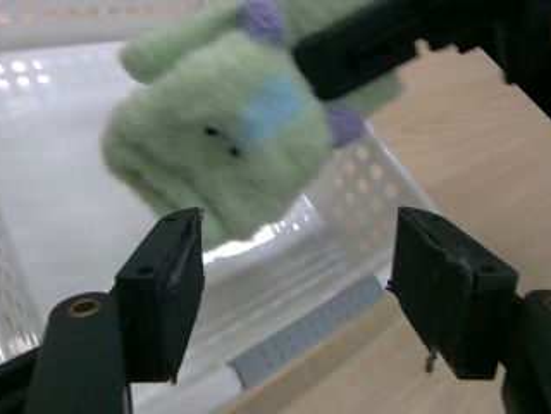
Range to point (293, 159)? 128 mm
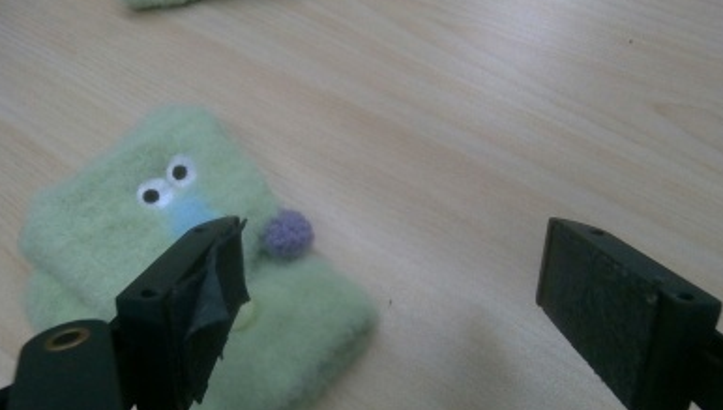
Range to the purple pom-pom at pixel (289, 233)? 124 mm
